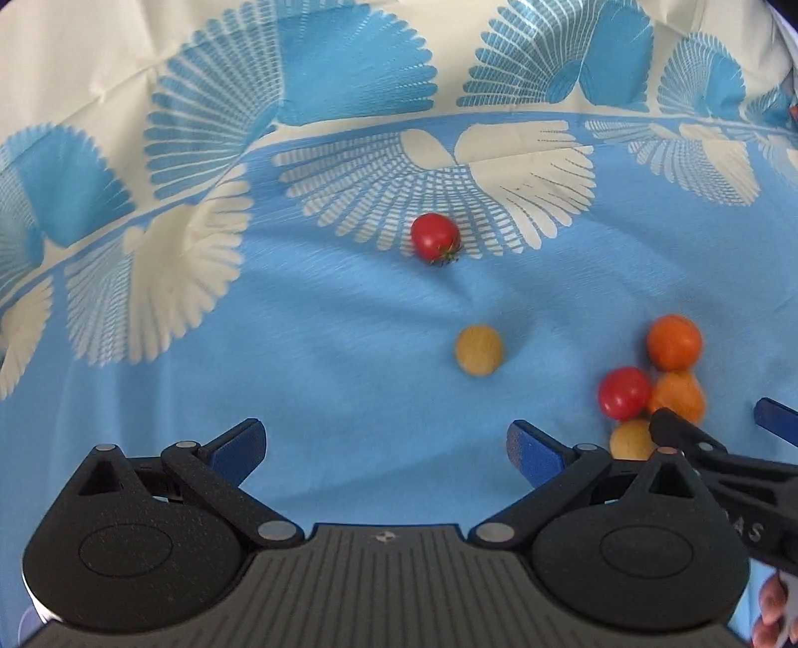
For the plastic-wrapped orange @ x=677, y=390 to end up at the red tomato @ x=433, y=235, does it shift right or left? Answer: Left.
Compared with the red tomato @ x=433, y=235, is the plastic-wrapped orange @ x=677, y=390 down or up in the picture? Answer: Down.
The red tomato @ x=433, y=235 is staying where it is; to get the plastic-wrapped orange @ x=677, y=390 there, must it go farther from the camera or closer to it? Answer: Farther.
Would a finger opening of 6 centimetres be wide enough for the red tomato @ x=433, y=235? (Y/N) Answer: Y.
